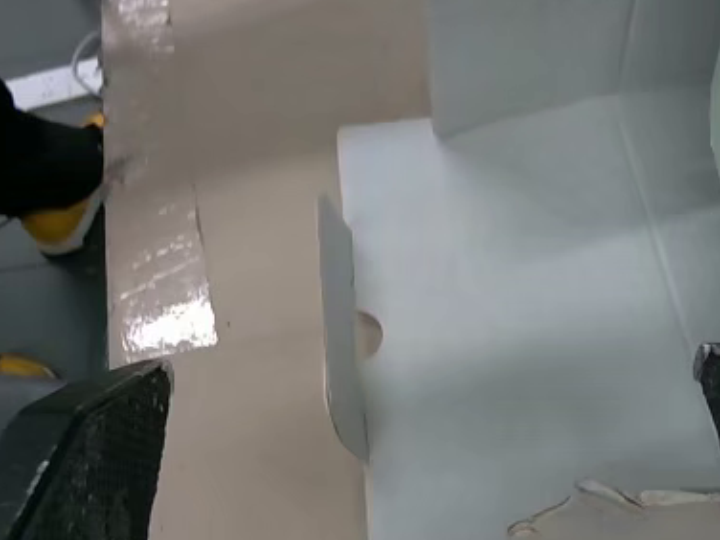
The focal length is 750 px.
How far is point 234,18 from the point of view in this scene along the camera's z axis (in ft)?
0.910

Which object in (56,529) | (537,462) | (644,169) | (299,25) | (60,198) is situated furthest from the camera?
(60,198)

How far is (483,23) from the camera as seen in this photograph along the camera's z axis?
0.196m

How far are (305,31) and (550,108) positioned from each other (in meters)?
0.094

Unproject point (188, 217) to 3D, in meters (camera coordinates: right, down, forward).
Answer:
(-0.053, -0.016, 0.236)

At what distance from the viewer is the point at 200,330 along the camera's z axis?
0.705ft

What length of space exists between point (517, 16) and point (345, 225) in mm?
72

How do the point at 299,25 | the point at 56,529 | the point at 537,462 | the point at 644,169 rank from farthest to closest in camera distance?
the point at 299,25
the point at 644,169
the point at 537,462
the point at 56,529

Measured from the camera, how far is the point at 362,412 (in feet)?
0.626

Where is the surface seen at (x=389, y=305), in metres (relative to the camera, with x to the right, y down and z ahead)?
(0.008, 0.010, 0.208)

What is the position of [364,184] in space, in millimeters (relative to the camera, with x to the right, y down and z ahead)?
(2, -26, 230)

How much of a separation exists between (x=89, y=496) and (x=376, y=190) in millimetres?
165

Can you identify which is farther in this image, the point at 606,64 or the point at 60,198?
the point at 60,198

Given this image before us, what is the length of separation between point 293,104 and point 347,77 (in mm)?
20

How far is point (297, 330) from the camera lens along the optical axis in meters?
0.209

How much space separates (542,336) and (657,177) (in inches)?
2.34

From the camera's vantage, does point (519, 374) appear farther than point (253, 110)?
No

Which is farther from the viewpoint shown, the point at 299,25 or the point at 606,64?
the point at 299,25

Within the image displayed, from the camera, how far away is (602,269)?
0.664ft

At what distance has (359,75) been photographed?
25.3 centimetres

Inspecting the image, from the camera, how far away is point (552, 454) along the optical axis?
17.9 centimetres

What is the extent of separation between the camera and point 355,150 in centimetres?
23.7

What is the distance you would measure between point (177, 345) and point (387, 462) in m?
0.070
